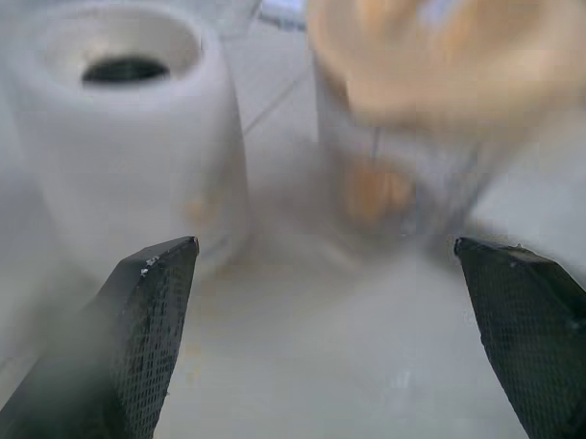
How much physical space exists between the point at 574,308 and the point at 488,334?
0.026 metres

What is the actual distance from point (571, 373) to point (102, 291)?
3.18 inches

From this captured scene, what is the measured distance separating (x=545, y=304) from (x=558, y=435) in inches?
0.87

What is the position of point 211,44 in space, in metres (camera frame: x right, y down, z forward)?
(-0.044, -0.094, 0.201)

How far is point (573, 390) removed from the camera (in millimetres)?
62

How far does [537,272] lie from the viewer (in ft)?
0.236

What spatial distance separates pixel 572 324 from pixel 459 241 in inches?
1.50

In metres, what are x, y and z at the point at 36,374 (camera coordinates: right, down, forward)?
(-0.038, 0.023, 0.055)

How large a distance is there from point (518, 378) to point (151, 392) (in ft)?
0.235

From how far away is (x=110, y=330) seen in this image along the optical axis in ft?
0.191

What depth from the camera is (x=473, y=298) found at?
0.094 metres

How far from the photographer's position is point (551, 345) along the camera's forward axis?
0.066 m

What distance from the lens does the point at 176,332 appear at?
0.083 meters

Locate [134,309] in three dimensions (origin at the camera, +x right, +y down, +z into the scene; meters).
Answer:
(-0.027, 0.015, 0.064)

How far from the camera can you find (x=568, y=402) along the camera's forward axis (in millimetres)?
62

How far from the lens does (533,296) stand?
7.1 cm

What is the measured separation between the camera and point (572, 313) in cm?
6.3
